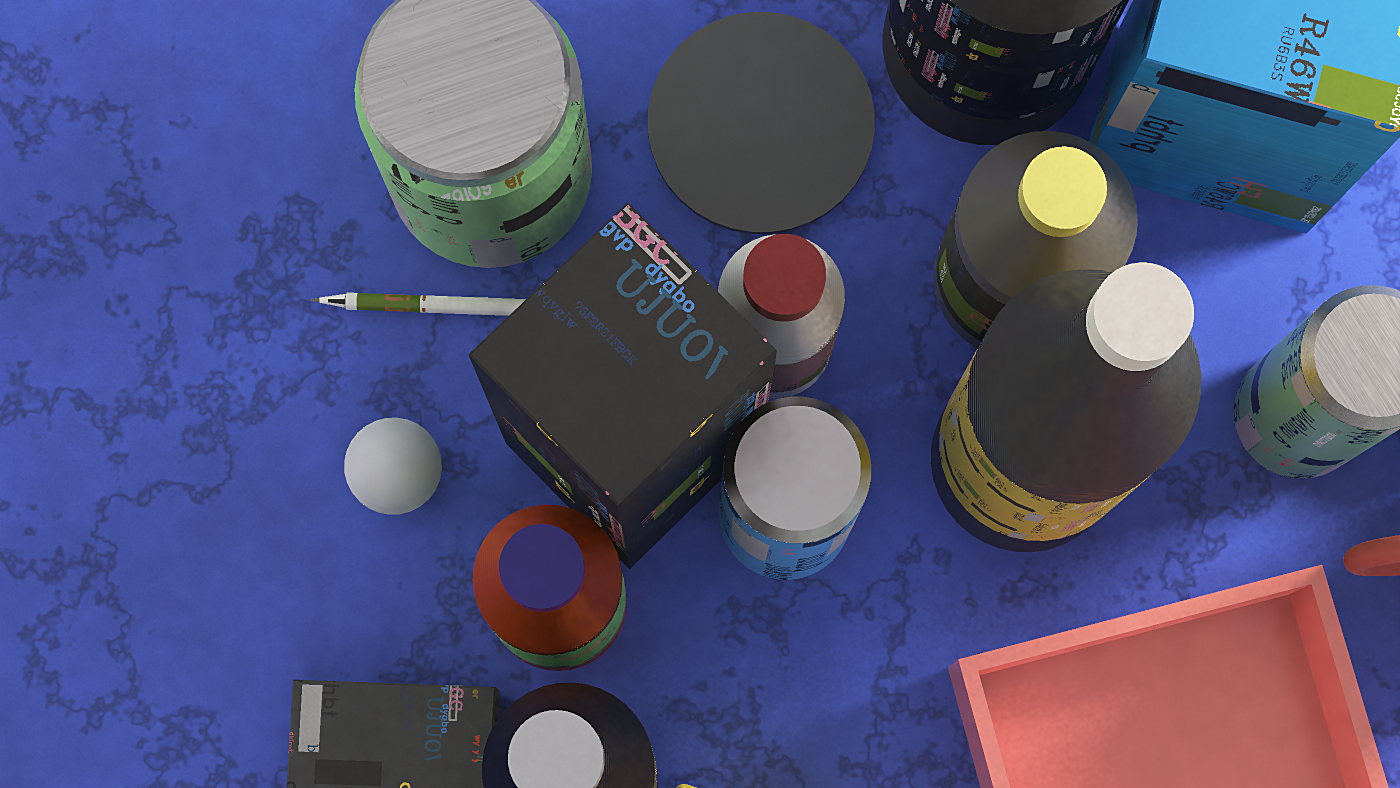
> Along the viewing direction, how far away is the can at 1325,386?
100.2 centimetres
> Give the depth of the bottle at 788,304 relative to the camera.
101.2 centimetres
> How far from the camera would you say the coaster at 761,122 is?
115.1 centimetres
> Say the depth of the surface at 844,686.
111.7 centimetres
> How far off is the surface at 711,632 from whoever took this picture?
112.0 centimetres
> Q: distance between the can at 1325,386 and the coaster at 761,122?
27.1 centimetres
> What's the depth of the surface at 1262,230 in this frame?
114.9 centimetres
